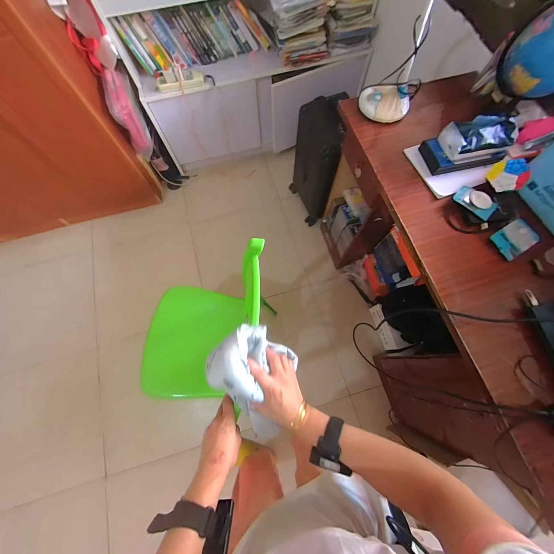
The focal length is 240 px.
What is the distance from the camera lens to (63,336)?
52.21 inches

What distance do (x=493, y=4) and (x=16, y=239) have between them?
8.557 feet

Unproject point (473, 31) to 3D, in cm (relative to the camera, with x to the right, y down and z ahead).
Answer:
(64.6, -80.5, 79.3)

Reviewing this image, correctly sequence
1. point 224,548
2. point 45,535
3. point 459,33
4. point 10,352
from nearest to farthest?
point 224,548
point 459,33
point 45,535
point 10,352

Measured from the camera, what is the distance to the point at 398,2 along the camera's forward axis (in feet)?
3.32

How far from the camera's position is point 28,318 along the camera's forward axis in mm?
1366

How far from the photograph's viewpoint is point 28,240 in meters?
1.61

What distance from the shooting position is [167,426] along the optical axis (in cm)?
116.5

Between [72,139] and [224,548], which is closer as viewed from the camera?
[224,548]

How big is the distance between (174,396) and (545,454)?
96.9cm

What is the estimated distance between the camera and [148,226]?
61.46 inches

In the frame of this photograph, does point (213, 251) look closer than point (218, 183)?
Yes

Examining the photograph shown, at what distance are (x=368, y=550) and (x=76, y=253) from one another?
190.2cm

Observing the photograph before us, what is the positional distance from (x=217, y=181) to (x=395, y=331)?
1.45 metres

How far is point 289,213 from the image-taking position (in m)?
1.53

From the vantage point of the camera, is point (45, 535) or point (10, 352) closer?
point (45, 535)

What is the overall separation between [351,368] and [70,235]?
1898 millimetres

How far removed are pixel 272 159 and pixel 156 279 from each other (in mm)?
1090

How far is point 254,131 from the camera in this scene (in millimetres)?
1516

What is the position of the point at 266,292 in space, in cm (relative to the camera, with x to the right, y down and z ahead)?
(-5.9, 8.8, 137.3)

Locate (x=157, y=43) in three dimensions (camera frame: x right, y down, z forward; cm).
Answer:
(-55.5, -108.4, 112.7)

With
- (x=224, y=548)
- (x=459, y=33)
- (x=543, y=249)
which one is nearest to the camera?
(x=224, y=548)

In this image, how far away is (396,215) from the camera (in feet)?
2.14
